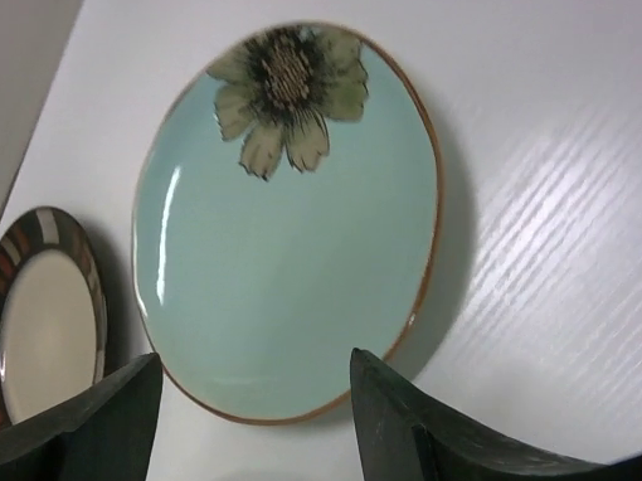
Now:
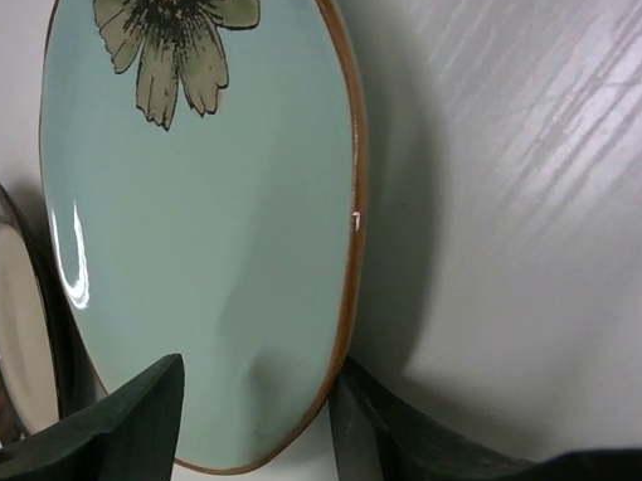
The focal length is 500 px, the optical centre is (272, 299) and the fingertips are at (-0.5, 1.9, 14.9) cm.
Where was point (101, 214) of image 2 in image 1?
[189, 234]
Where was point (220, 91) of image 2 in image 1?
[321, 157]
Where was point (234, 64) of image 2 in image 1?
[336, 142]
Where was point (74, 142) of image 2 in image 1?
[176, 181]
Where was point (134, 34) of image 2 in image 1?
[247, 116]
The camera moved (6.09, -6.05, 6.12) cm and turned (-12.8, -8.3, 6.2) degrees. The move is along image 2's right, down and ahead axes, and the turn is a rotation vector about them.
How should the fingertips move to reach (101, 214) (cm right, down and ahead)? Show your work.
Same point in image 1: (189, 234)
Lens distortion: small
Corrected for the turn = (189, 234) rotated by (12.8, 8.3, -6.2) degrees = (247, 123)
Disparity in x = 247 - 101 = 146 px
Pixels from centre = 247 - 272 = -25 px
Depth = (focal length * move right - pixels from centre * move ahead) / disparity = (500 * 6.09 - (-25) * 6.12) / 146 = (3045 - (-153)) / 146 = 3198 / 146 = 21.9 cm
Right of the camera = (x - centre x) * depth / focal length = (101 - 272) * 21.9 / 500 = -7.5 cm
Down from the camera = (y - centre y) * depth / focal length = (214 - 299) * 21.9 / 500 = -3.7 cm
Offset = (right, down, depth) - fingertips = (-7.5, -3.7, 21.9) - (-0.5, 1.9, 14.9) = (-7.0, -5.6, 7.0) cm
Between the fingers? no
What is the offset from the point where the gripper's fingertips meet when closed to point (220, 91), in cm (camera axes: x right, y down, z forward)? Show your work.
Same point in image 1: (321, 157)
Lens distortion: small
Corrected for the turn = (321, 157) rotated by (12.8, 8.3, -6.2) degrees = (380, 11)
Disparity in x = 380 - 220 = 160 px
Pixels from centre = 380 - 272 = 108 px
Depth = (focal length * move right - pixels from centre * move ahead) / disparity = (500 * 6.09 - 108 * 6.12) / 160 = (3045 - 660.96) / 160 = 2384.04 / 160 = 14.9 cm
Right of the camera = (x - centre x) * depth / focal length = (220 - 272) * 14.9 / 500 = -1.5 cm
Down from the camera = (y - centre y) * depth / focal length = (91 - 299) * 14.9 / 500 = -6.2 cm
Offset = (right, down, depth) - fingertips = (-1.5, -6.2, 14.9) - (-0.5, 1.9, 14.9) = (-1.0, -8.1, 0.0) cm
Between the fingers? no
